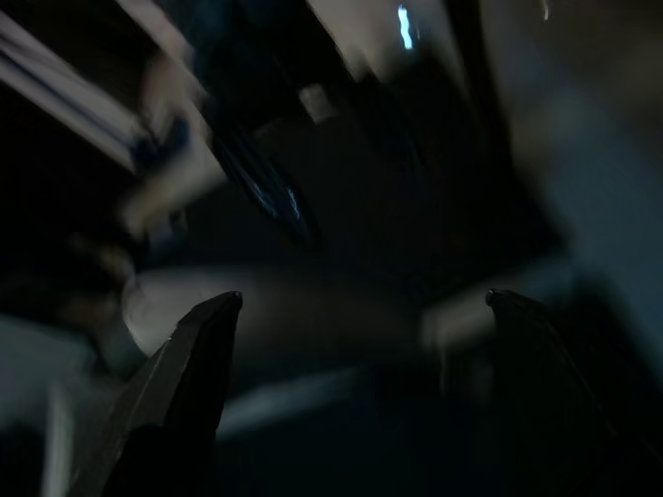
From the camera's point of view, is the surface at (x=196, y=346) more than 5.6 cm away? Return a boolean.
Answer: True
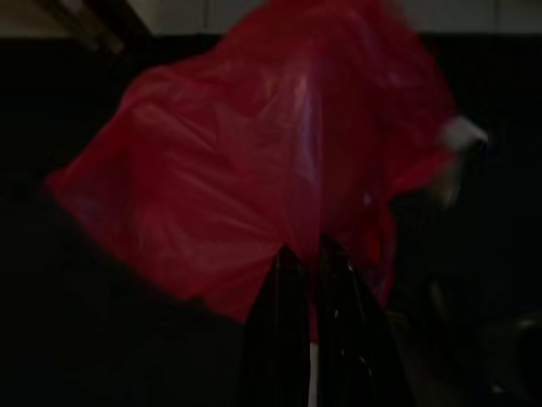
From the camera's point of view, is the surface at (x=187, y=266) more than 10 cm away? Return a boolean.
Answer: True
